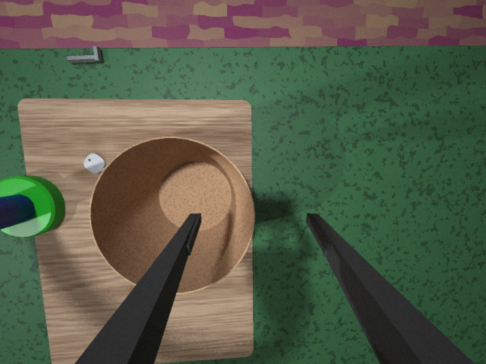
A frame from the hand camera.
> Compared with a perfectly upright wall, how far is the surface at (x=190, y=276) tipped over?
4 deg.
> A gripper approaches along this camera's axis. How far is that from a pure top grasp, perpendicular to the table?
7 deg.
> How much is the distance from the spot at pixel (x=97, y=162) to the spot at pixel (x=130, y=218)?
116mm.
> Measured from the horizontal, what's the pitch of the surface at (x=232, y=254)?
86 deg.
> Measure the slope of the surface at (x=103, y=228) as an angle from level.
88 deg.
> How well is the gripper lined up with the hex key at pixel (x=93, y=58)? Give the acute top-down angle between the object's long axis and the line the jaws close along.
5 deg.
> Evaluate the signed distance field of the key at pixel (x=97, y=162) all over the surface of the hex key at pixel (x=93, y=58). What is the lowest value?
127mm.
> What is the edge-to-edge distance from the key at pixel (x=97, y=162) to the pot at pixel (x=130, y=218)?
65mm.
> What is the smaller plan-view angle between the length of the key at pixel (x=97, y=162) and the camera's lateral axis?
40 deg.
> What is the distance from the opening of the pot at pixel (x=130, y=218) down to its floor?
118mm.
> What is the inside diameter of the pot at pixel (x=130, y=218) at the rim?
155mm.
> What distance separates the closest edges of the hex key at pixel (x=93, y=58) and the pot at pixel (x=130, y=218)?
168mm.
